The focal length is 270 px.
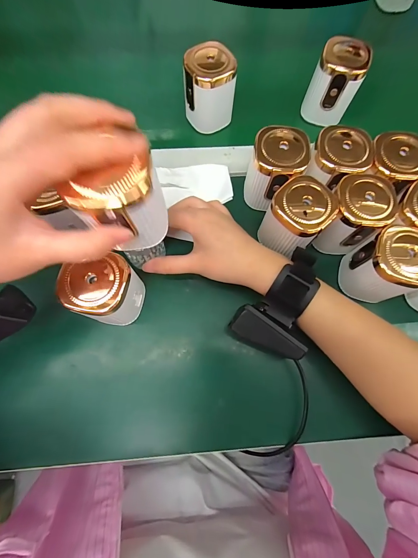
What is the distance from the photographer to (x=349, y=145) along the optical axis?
0.259 metres

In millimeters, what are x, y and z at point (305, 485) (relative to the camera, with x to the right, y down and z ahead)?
(115, 244, 317)

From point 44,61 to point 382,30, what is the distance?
1.118 meters

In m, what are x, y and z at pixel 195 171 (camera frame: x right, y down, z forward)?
(-0.017, -0.130, 0.324)

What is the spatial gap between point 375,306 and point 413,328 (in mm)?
42

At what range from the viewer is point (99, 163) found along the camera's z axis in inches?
5.57

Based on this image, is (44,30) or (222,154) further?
(44,30)

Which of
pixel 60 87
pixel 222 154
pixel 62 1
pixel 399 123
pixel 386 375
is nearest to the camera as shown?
pixel 386 375

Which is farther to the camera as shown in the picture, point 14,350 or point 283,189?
point 14,350

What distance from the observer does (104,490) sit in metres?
0.259

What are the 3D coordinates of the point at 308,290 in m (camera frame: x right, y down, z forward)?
(0.084, 0.010, 0.226)

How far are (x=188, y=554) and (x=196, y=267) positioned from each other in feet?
0.744

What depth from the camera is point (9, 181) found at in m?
0.128

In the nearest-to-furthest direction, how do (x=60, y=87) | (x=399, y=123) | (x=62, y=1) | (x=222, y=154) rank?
(x=222, y=154) → (x=62, y=1) → (x=60, y=87) → (x=399, y=123)

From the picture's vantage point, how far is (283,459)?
37.2 centimetres

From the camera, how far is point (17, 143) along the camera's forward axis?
5.18 inches

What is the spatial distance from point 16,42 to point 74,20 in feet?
0.424

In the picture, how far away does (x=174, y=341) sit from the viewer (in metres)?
0.276

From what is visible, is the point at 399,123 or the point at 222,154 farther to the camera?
the point at 399,123

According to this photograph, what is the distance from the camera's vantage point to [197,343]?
277 millimetres

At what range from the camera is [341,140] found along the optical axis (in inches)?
10.17

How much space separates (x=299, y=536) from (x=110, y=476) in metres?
0.188

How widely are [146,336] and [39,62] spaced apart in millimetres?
700
